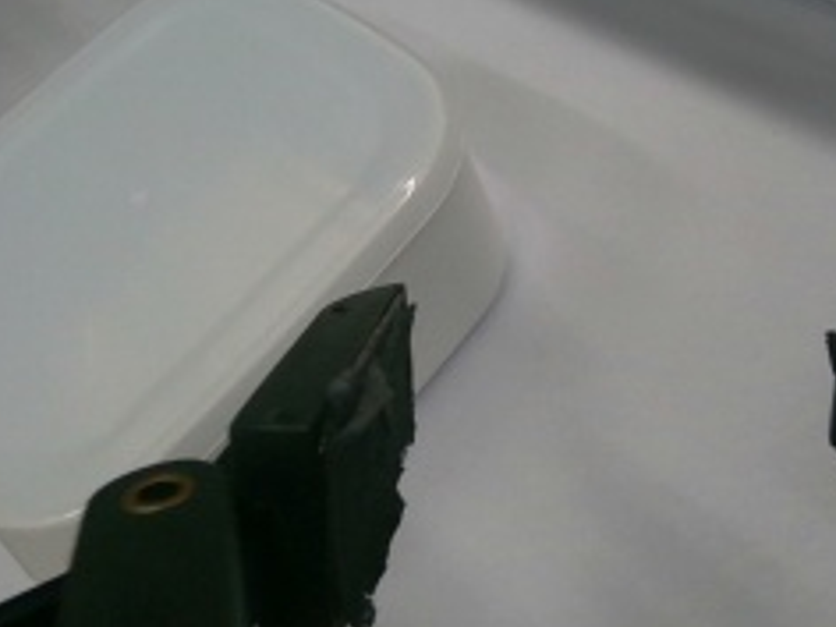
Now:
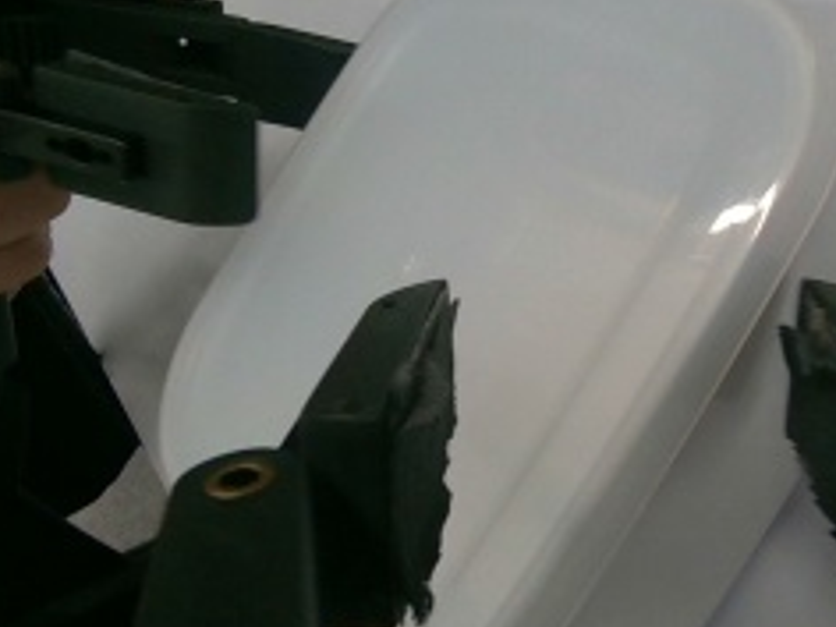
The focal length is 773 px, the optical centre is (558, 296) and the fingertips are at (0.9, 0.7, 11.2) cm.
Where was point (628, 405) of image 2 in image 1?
[281, 316]
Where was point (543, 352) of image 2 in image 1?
[230, 275]
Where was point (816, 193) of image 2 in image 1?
[442, 185]
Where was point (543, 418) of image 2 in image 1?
[219, 320]
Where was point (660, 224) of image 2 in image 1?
[335, 200]
